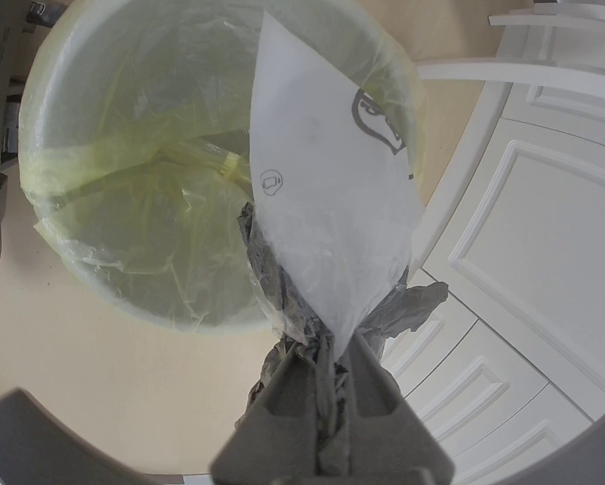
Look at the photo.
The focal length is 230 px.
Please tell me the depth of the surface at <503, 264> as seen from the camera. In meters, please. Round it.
Maybe 0.34 m.

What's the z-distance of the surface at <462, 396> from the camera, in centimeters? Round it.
About 35 cm from the camera.

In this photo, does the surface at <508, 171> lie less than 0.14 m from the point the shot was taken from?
no

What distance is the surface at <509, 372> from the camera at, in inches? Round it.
Somewhere near 11 in.

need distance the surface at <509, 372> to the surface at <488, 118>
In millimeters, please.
Close to 538 mm.

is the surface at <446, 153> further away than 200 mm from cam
yes

